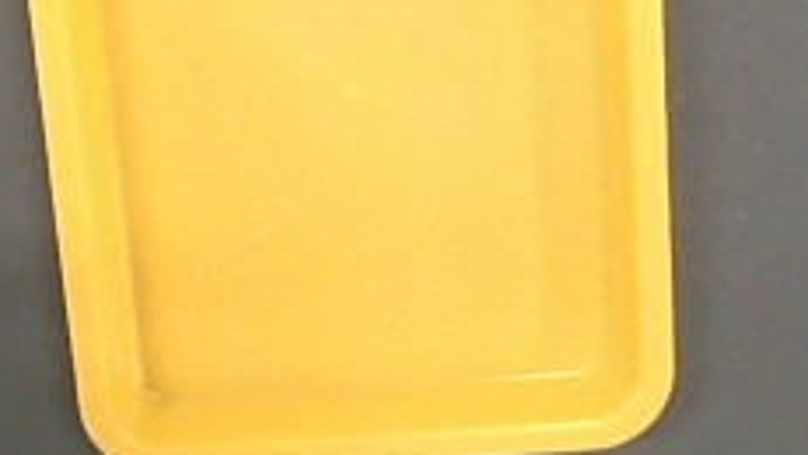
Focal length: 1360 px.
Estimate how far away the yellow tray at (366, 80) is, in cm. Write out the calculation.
Real size ≈ 26.7 cm
Endpoints: (44, 103), (662, 59)
Apparent size = √((662 − 44)² + (103 − 59)²) = 620 px
Depth = focal length × real size ÷ apparent size = 1360 × 26.7 ÷ 620 = 58.6 cm
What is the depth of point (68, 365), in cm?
63.7
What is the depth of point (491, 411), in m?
0.618
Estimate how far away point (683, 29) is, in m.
0.599
